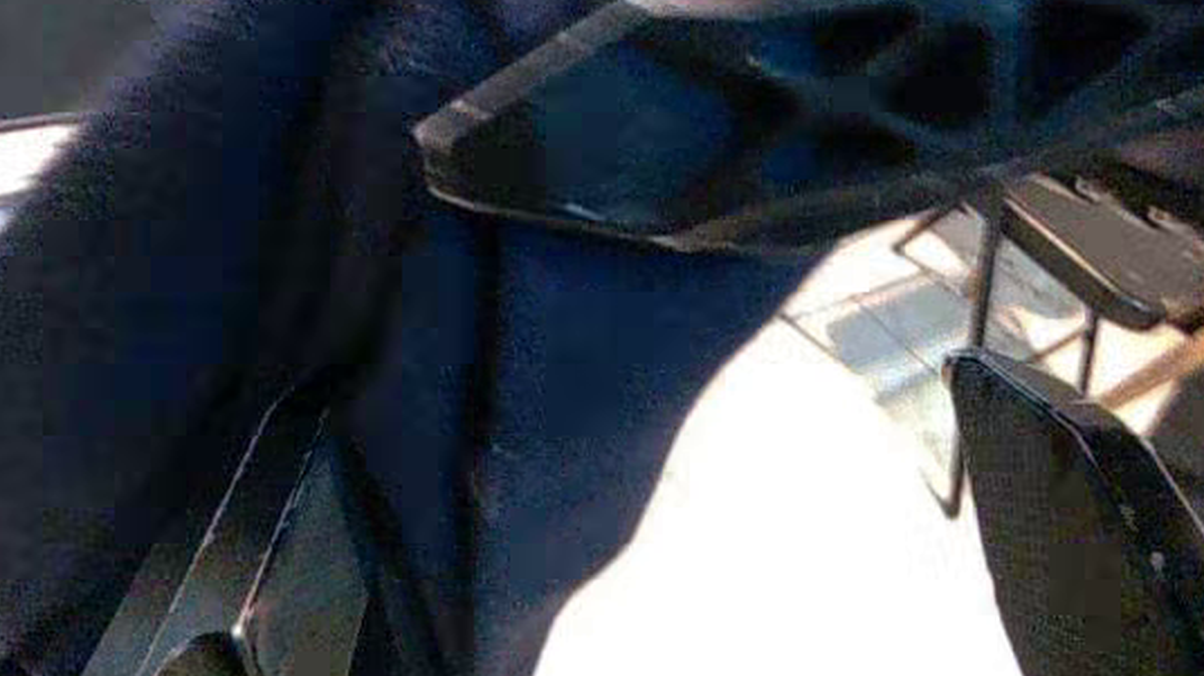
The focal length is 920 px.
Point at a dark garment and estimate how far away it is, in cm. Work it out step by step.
Position in the image: (236, 234)
Endpoints: (120, 73), (695, 393)
Size in the image = √((695 - 120)² + (393 - 73)²) = 658 px
Real size ≈ 6.1 cm
Distance = focal length × real size / size in the image = 920 × 6.1 / 658 = 8.5 cm
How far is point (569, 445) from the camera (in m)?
0.09
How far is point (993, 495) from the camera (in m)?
0.09
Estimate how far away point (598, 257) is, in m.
0.08
